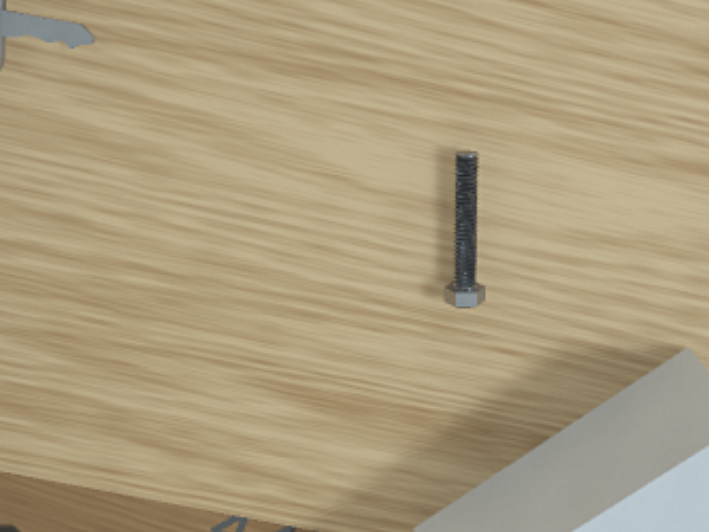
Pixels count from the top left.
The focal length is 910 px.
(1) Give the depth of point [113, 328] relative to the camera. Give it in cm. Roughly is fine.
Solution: 24 centimeters
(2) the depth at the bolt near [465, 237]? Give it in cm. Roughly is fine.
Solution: 23 centimeters
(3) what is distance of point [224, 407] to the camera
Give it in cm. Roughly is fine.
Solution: 25 centimeters
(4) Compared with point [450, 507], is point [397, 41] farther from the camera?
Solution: no
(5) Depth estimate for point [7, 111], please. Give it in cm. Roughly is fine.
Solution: 23 centimeters
